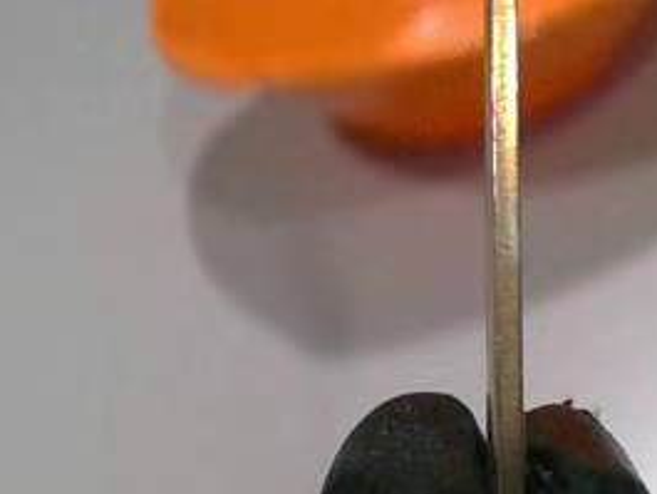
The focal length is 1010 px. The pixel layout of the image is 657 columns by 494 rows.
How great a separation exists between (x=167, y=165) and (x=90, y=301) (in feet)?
0.220

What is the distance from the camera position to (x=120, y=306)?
31.0 cm

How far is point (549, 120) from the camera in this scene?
30.5cm

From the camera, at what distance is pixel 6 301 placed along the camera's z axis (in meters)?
0.337

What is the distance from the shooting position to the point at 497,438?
0.080m

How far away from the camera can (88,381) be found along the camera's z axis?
0.287 m

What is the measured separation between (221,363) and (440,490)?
0.204m

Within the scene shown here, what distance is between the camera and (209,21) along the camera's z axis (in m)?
0.325

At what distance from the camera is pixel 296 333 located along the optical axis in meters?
0.271

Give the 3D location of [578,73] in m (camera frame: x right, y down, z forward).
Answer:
(0.069, -0.048, 0.281)

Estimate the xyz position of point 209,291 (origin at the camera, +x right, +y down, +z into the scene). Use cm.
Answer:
(-3.5, 1.4, 29.9)

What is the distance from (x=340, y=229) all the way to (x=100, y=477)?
9.9 cm

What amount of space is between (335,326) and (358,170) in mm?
69

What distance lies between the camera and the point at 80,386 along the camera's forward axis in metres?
0.287

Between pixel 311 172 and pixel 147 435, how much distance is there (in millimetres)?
107

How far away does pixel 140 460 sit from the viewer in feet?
0.834

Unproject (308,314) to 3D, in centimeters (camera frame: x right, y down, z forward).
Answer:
(-0.5, 1.9, 27.6)
